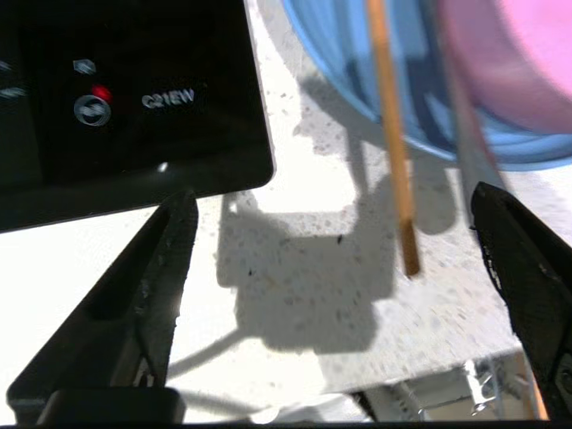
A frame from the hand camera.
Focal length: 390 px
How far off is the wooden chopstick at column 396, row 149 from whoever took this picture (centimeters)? 14 centimeters
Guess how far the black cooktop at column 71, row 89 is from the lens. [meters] 0.17 meters
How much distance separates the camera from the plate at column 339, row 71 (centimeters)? 16 centimeters
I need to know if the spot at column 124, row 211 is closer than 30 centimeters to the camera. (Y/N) Y
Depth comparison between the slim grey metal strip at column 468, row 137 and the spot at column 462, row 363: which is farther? the spot at column 462, row 363
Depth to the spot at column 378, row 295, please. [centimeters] 18 centimeters
